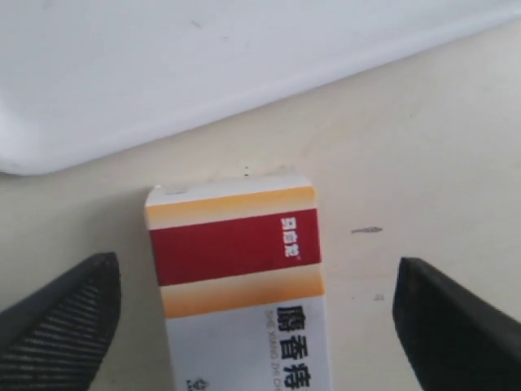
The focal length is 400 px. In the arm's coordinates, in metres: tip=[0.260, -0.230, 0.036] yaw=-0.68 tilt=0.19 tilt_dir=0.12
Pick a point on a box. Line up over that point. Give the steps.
Box: pixel (236, 244)
Spot straight below the gripper: (256, 257)
Error right in the picture ~ -0.007 m
Error up in the picture ~ 0.005 m
Picture right, in the arm's axes = (cos(yaw), sin(yaw)) = (cos(-0.68), sin(-0.68)) = (0.778, -0.629)
Picture up, in the arm's axes = (-sin(yaw), cos(yaw)) = (0.629, 0.778)
Move = error right * picture right + error up * picture up = -0.007 * (0.778, -0.629) + 0.005 * (0.629, 0.778) = (-0.002, 0.008) m
Goal = tip + move = (0.260, -0.230) + (-0.002, 0.008) = (0.258, -0.222) m
Distance to move = sqrt((-0.002)**2 + 0.008**2) = 0.008 m
Lined up to begin with (within 0.02 m)? 0.008 < 0.02, so yes
